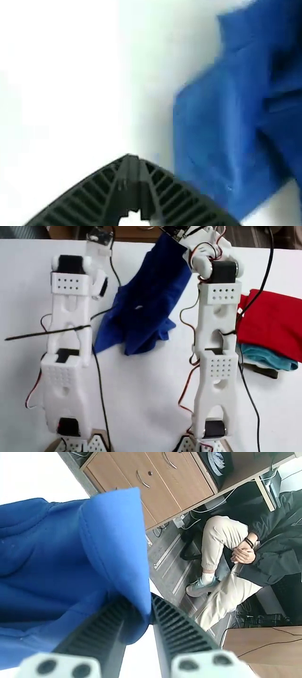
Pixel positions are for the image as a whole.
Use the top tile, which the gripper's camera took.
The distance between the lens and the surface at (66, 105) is 23.5 centimeters.
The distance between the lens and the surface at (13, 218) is 24.8 centimeters.
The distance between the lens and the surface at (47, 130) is 23.8 centimeters.
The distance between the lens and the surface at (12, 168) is 24.3 centimeters.
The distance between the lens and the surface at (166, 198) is 11.1 centimeters.
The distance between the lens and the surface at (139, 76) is 22.8 centimeters.
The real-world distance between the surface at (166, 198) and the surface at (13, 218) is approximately 16.9 centimeters.
